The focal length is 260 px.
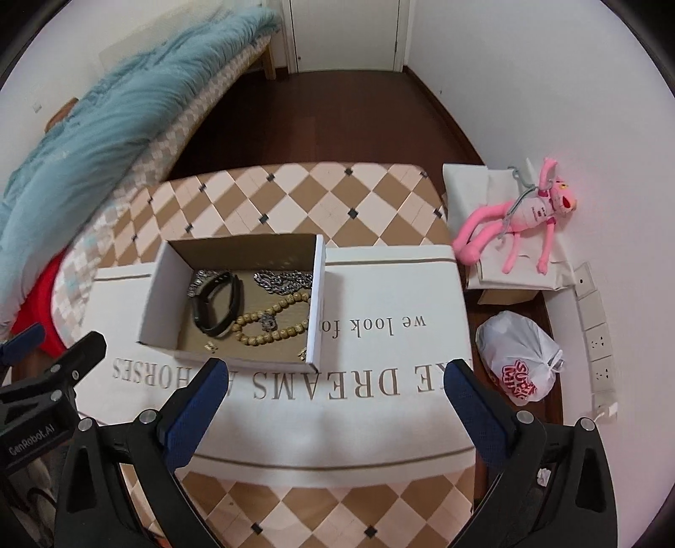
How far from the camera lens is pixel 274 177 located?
0.374 m

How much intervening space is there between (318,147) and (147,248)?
38.60 inches

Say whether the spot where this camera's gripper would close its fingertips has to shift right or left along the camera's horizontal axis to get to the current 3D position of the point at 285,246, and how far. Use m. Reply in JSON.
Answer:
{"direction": "left", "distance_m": 0.051}

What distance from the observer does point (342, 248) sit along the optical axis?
0.316 meters

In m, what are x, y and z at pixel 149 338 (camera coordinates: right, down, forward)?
(-0.191, 0.054, 0.216)

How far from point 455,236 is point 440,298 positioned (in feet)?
1.543

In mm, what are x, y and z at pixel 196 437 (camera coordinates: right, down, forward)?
(-51, 56, 74)

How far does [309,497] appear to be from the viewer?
199mm

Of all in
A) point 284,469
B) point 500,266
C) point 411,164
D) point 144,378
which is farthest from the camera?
point 411,164

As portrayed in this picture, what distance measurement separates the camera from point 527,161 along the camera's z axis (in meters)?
0.603

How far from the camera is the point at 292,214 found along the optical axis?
34.1 centimetres

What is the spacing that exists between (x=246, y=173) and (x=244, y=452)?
0.398 metres

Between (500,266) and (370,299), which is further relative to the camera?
(500,266)

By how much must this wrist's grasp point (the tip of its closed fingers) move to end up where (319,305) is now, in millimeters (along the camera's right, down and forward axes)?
(-15, -20, 94)

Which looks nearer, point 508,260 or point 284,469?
point 284,469

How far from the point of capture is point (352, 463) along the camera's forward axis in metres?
0.215

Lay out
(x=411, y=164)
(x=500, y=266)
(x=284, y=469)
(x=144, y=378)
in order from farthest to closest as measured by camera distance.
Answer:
1. (x=411, y=164)
2. (x=500, y=266)
3. (x=144, y=378)
4. (x=284, y=469)

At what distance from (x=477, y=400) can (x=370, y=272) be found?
0.232 m

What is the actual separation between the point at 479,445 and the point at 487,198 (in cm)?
79.9

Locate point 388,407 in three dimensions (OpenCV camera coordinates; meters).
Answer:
(0.054, 0.121, 0.239)

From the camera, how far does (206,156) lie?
3.635 feet

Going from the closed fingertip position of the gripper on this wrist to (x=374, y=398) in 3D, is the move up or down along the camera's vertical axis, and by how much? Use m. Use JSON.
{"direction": "down", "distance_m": 0.076}

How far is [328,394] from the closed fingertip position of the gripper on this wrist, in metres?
0.138

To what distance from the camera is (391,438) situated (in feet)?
0.738

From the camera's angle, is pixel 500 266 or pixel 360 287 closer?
pixel 360 287

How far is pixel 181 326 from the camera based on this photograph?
0.275 metres

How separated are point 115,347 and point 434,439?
0.423 m
